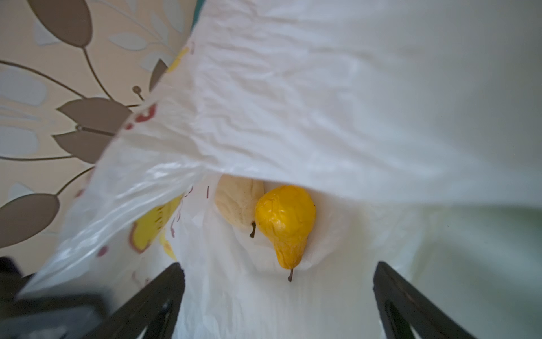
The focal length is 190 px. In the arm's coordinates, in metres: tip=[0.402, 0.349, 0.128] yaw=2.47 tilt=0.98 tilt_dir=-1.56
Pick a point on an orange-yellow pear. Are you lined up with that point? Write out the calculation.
Orange-yellow pear: at (284, 223)
Spot straight below the gripper: (359, 248)
Error right in the picture ≈ -0.053 m
Error up in the picture ≈ 0.020 m
Picture right, in the arm's axes = (cos(yaw), sin(yaw)) = (cos(2.47), sin(2.47)) = (-0.783, 0.622)
Picture up, in the arm's axes = (-sin(yaw), cos(yaw)) = (-0.622, -0.783)
Move = error right × picture right + error up × picture up = -0.053 × (-0.783, 0.622) + 0.020 × (-0.622, -0.783) = (0.029, -0.049) m
New position = tip + move = (0.402, 0.349) + (0.029, -0.049) = (0.431, 0.300) m
Length of the move = √(0.029² + (-0.049)²) = 0.057 m
Lined up (within 0.02 m)? 0.057 ≥ 0.02, so no
